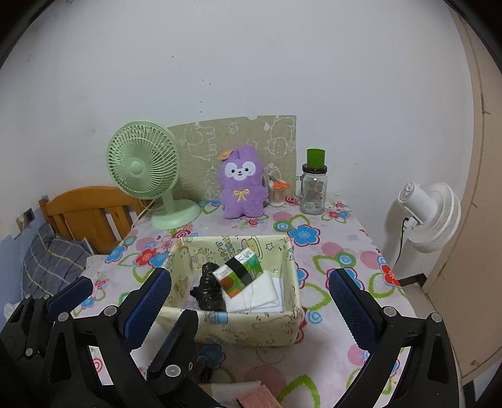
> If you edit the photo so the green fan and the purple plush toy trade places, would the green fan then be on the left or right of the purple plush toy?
Right
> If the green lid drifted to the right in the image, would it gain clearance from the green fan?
Yes
